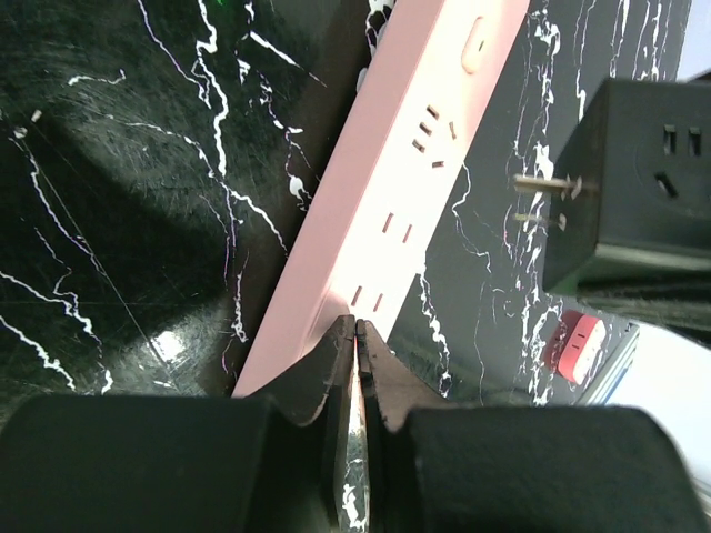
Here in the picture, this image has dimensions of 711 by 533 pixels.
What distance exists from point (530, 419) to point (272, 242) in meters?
0.133

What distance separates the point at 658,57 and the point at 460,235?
29.0 centimetres

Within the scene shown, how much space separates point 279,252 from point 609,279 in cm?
11.2

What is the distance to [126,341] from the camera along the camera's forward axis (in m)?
0.131

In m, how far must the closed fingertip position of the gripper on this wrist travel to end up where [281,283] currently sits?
0.031

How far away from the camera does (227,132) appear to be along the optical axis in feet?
0.438

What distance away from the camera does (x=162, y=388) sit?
0.474 ft

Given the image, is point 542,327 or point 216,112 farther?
point 542,327

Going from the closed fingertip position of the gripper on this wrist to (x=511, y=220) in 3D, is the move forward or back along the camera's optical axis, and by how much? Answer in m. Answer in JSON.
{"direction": "forward", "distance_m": 0.126}

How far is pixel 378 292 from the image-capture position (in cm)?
16.1

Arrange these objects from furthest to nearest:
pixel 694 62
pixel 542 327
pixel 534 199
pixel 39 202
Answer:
pixel 694 62 → pixel 542 327 → pixel 534 199 → pixel 39 202

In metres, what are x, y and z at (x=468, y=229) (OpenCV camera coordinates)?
(0.062, -0.023, 0.244)

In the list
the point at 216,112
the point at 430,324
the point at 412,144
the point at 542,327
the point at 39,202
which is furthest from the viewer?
the point at 542,327

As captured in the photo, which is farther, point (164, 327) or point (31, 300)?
point (164, 327)

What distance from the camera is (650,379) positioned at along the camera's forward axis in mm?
697

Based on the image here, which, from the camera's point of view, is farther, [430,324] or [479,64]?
[430,324]

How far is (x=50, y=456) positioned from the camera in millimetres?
31

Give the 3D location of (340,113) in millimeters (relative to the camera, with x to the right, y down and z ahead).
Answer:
(-6, -58, 161)

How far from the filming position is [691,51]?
1.376 ft

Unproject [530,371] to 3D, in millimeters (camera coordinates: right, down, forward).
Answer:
(154, 90, 384)

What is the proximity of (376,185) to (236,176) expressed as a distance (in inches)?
1.80

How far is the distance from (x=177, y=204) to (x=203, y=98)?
0.032 meters

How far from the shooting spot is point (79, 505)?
0.096ft

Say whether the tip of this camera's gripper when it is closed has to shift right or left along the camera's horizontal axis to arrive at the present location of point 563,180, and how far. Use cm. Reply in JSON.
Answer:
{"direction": "right", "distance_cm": 7.3}

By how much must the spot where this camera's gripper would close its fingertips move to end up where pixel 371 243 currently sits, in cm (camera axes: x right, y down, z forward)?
(0.7, -2.9, 0.2)

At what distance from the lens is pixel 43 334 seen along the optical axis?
11.6 cm

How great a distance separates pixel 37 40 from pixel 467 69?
5.00 inches
